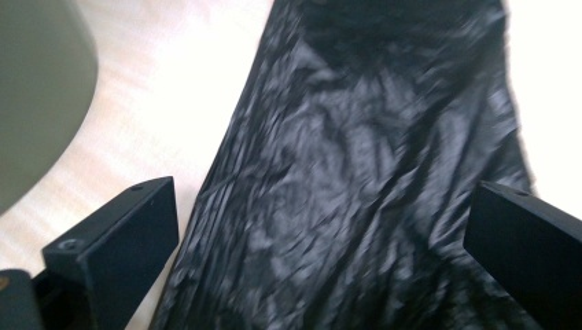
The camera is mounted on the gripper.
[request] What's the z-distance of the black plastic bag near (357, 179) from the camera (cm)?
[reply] ~9.7cm.
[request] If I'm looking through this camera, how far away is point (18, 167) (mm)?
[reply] ~100mm.
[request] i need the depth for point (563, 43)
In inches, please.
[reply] ~6.2in.
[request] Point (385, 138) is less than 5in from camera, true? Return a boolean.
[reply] True
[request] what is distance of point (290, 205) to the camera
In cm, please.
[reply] ~9.3cm.
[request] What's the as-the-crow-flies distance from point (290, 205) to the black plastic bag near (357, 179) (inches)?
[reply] ~0.9in.
